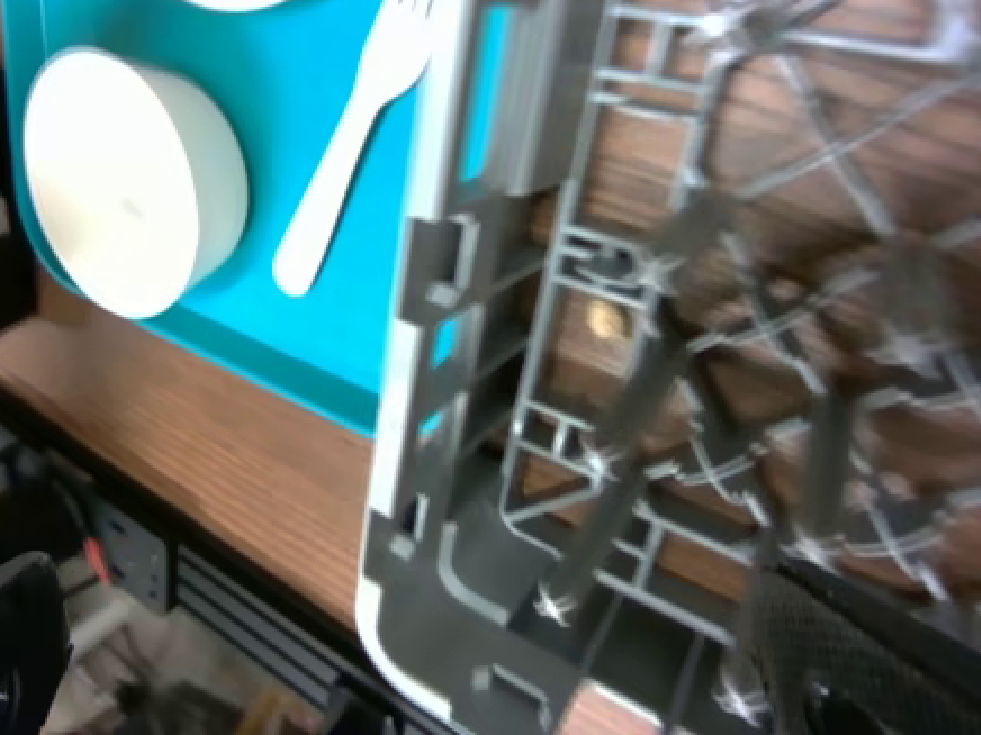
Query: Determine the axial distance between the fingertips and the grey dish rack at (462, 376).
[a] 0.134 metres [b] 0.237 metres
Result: a
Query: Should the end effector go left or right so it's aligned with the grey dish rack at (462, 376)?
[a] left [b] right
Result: b
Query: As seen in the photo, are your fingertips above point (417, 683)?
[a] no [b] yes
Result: b
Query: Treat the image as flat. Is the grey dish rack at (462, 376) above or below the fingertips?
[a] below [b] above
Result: b
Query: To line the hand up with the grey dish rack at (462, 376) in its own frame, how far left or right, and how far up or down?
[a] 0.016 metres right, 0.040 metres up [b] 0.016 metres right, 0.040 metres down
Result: b
